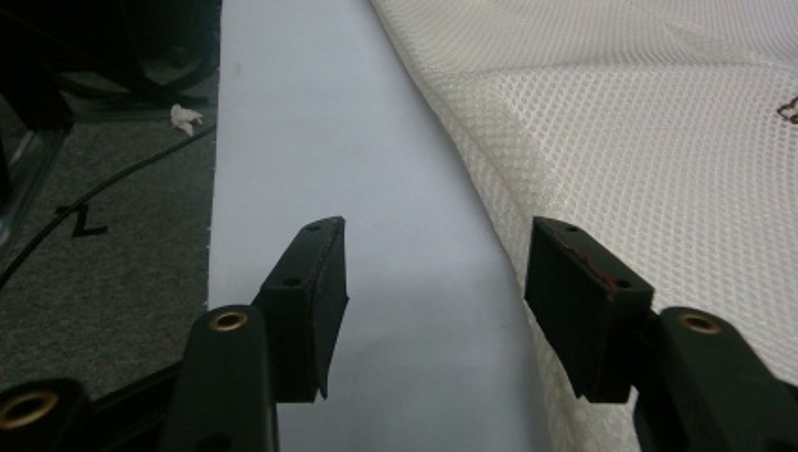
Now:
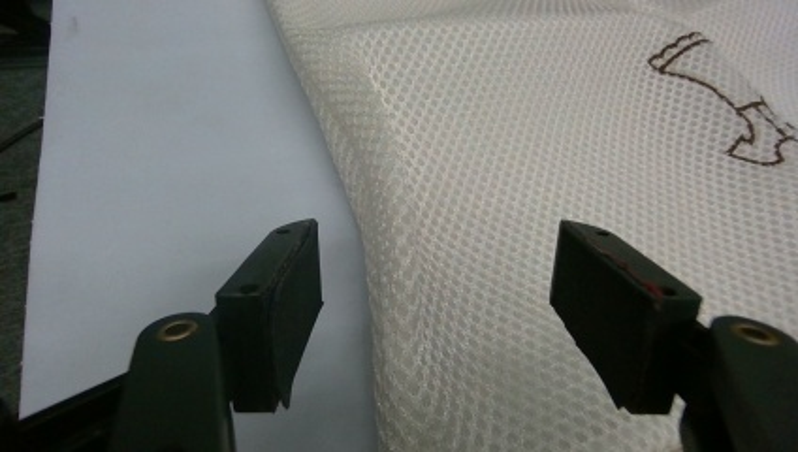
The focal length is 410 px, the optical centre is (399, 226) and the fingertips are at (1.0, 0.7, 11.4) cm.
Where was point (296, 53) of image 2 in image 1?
[438, 93]
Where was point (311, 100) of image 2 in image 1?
[453, 135]
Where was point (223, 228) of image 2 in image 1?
[374, 248]
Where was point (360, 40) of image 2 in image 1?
[502, 82]
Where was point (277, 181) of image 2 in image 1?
[421, 208]
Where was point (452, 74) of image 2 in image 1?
[587, 116]
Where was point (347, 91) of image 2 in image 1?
[496, 125]
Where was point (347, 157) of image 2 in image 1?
[494, 186]
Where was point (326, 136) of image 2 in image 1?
[470, 168]
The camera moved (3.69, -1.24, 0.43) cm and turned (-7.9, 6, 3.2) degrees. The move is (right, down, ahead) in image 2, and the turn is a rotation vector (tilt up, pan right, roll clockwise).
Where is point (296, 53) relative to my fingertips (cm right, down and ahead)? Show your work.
Same point in image 1: (438, 93)
Lens distortion: small
With the camera's turn undone = (438, 93) rotated by (7.9, -6, -3.2) degrees = (386, 27)
Disparity in x = 386 − 296 = 90 px
Pixels from centre = 386 − 399 = -13 px
Depth = (focal length × move right − pixels from centre × move ahead) / disparity = (410 × 3.69 − (-13) × 0.43) / 90 = (1512.9 − (-5.59)) / 90 = 1518.49 / 90 = 16.9 cm
Right of the camera = (x − centre x) × depth / focal length = (296 − 399) × 16.9 / 410 = -4.2 cm
Down from the camera = (y − centre y) × depth / focal length = (53 − 226) × 16.9 / 410 = -7.1 cm
Offset = (right, down, depth) − fingertips = (-4.2, -7.1, 16.9) − (1.0, 0.7, 11.4) = (-5.2, -7.8, 5.5) cm
Would the fingertips close on that exact spot? no
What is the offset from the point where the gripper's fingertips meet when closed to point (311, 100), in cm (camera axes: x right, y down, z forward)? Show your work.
Same point in image 1: (453, 135)
Lens distortion: small
With the camera's turn undone = (453, 135) rotated by (7.9, -6, -3.2) degrees = (404, 73)
Disparity in x = 404 − 311 = 93 px
Pixels from centre = 404 − 399 = 5 px
Depth = (focal length × move right − pixels from centre × move ahead) / disparity = (410 × 3.69 − 5 × 0.43) / 93 = (1512.9 − 2.15) / 93 = 1510.75 / 93 = 16.2 cm
Right of the camera = (x − centre x) × depth / focal length = (311 − 399) × 16.2 / 410 = -3.5 cm
Down from the camera = (y − centre y) × depth / focal length = (100 − 226) × 16.2 / 410 = -5.0 cm
Offset = (right, down, depth) − fingertips = (-3.5, -5.0, 16.2) − (1.0, 0.7, 11.4) = (-4.5, -5.7, 4.8) cm
Would the fingertips close on that exact spot? no
